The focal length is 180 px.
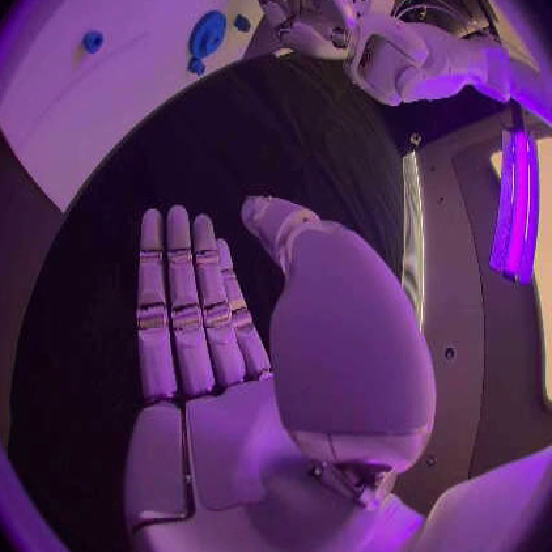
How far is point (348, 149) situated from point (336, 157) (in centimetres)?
21.4

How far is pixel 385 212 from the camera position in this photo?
125.5 centimetres

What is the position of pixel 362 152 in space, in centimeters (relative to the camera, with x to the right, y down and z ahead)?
(69.1, -78.7, 117.2)

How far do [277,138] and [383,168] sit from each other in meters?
1.311

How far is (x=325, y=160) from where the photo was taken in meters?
0.858

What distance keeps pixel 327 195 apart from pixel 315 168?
4.94 inches

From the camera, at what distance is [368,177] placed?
1152 mm

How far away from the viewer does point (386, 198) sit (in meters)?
1.315

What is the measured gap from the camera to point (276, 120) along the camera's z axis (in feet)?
2.234

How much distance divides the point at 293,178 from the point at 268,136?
17.7cm

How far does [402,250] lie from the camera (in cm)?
141.1

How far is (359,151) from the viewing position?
1.134m

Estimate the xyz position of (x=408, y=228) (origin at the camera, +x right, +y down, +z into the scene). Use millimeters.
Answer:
(1358, -391, 1479)

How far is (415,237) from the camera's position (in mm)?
1397

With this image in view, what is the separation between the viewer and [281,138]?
68.7cm

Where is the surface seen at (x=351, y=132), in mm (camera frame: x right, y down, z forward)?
(580, -884, 1117)

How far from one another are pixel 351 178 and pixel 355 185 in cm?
4.7
